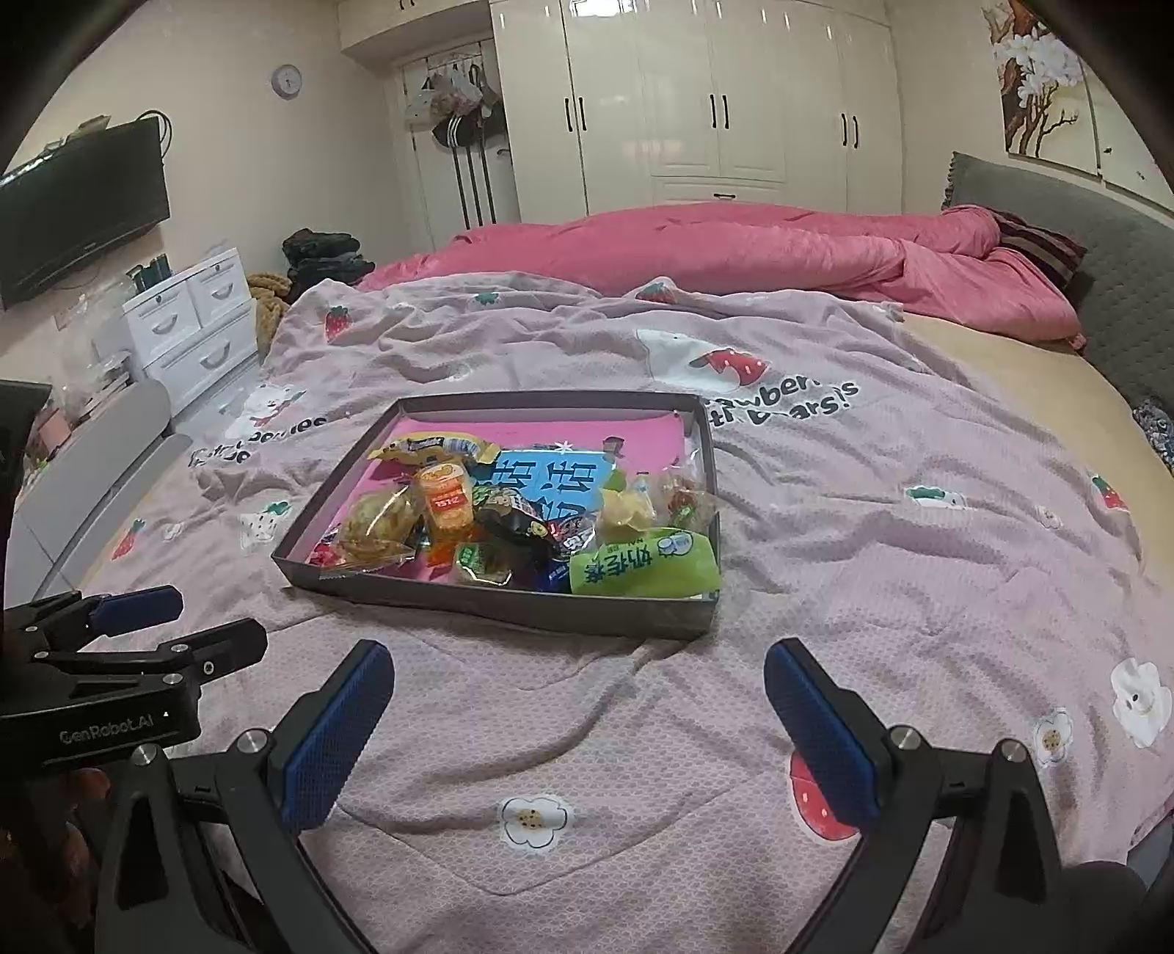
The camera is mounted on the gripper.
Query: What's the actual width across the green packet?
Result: ~36 millimetres
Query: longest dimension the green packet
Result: ~79 millimetres
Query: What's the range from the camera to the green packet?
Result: ~233 millimetres
